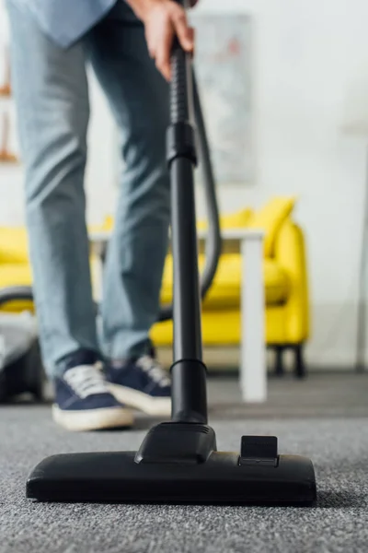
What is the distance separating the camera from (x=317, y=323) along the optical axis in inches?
151

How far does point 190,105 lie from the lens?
0.90m

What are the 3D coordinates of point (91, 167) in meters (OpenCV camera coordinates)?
(-0.53, -0.63, 3.96)

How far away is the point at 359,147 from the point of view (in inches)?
152

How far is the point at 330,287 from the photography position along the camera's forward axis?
12.6 ft

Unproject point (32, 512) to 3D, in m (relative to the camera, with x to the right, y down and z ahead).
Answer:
(-0.11, 0.17, 0.51)

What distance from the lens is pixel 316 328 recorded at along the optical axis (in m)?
3.84

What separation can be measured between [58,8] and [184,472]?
82 centimetres

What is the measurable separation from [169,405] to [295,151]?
297cm

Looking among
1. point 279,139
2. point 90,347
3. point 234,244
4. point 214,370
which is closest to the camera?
point 90,347

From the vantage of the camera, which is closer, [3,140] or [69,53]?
[69,53]

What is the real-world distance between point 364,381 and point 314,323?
3.76 feet

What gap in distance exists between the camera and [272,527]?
462 mm

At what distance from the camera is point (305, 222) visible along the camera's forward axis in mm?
3877

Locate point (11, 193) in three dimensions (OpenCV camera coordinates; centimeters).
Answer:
(-99, -48, 398)

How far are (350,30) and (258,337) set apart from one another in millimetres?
2750

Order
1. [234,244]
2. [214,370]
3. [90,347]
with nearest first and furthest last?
1. [90,347]
2. [234,244]
3. [214,370]

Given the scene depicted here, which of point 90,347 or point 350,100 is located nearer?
point 90,347

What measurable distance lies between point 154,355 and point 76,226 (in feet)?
2.09

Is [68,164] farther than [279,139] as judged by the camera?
No

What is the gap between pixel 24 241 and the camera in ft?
10.4

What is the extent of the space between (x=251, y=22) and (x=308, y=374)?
2056 millimetres

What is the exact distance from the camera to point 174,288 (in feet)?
2.48
